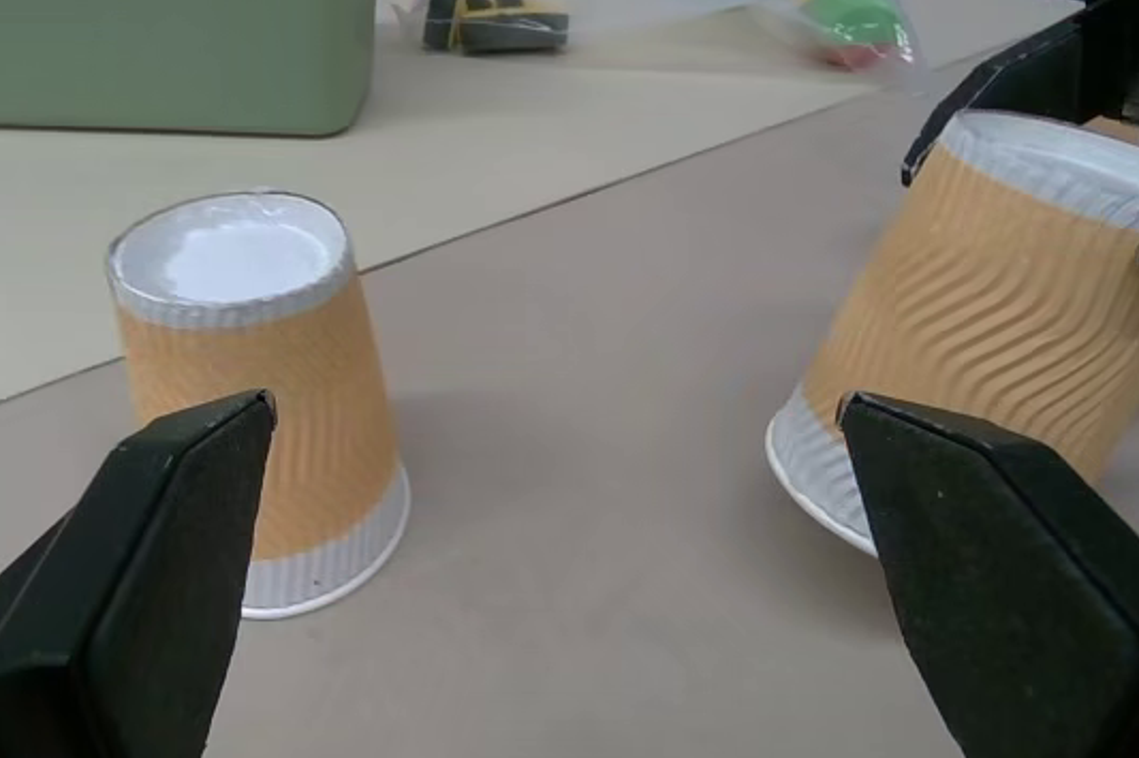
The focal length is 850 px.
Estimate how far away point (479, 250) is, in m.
0.349
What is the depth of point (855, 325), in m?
0.195
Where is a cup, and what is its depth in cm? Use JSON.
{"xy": [236, 289], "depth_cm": 18.0}
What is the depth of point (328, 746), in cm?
18.4
